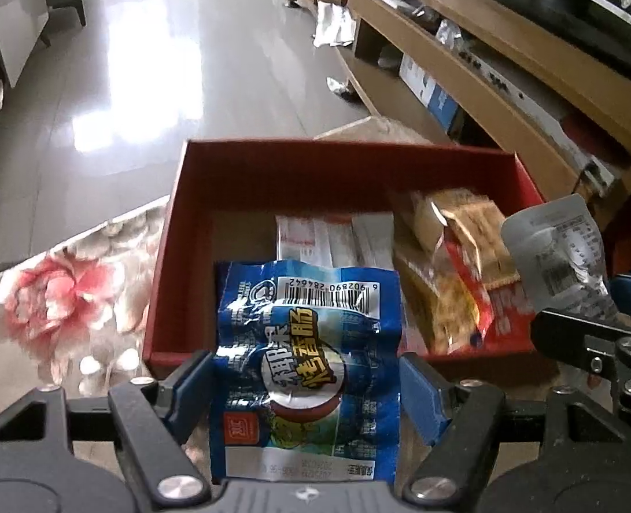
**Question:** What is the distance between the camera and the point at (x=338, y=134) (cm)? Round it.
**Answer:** 44 cm

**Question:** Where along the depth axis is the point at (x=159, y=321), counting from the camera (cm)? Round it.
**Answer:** 22 cm

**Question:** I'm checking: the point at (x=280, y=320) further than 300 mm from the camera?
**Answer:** No

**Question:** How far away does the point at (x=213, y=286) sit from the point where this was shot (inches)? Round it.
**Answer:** 12 in

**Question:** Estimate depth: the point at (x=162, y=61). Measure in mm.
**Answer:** 1109 mm

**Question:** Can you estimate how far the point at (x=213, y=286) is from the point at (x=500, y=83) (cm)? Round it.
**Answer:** 46 cm

